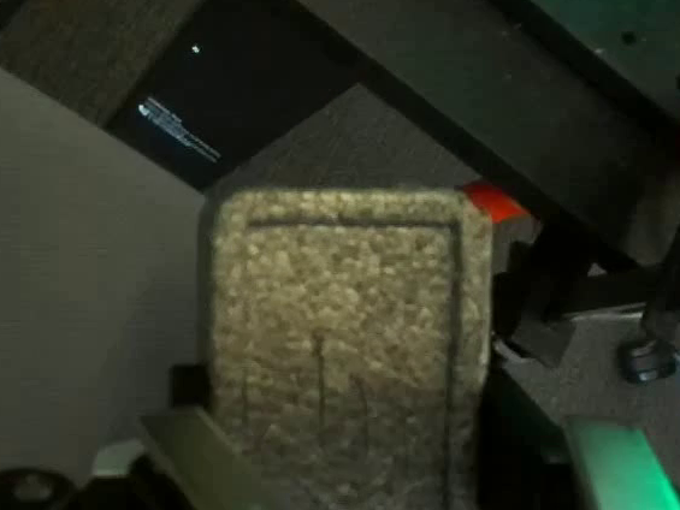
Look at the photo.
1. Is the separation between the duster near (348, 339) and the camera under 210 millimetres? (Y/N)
Y
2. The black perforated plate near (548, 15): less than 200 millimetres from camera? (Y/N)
N
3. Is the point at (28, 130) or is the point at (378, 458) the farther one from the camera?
The point at (28, 130)
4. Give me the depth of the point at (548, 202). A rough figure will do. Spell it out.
Three hundred six millimetres
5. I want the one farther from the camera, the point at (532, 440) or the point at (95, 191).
The point at (95, 191)
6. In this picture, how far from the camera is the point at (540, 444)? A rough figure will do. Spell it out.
One hundred forty-six millimetres
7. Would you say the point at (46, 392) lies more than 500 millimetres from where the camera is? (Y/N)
N
